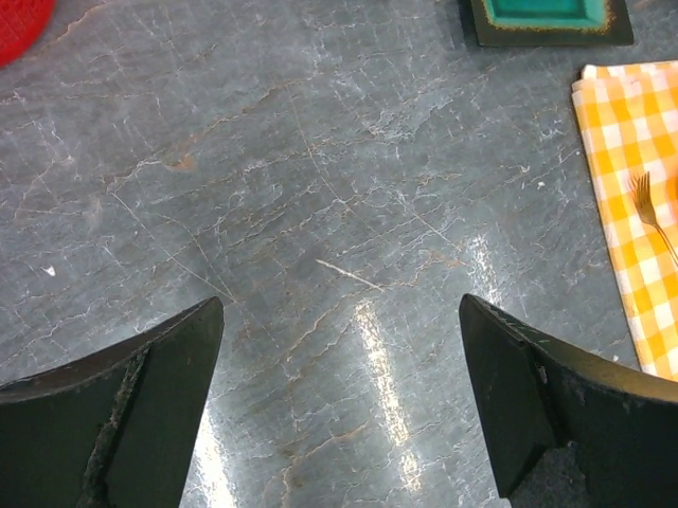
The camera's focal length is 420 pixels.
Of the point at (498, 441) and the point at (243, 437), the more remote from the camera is the point at (243, 437).
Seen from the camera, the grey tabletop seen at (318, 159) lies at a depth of 36.9 cm.
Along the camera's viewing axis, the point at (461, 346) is 39.1 cm out.
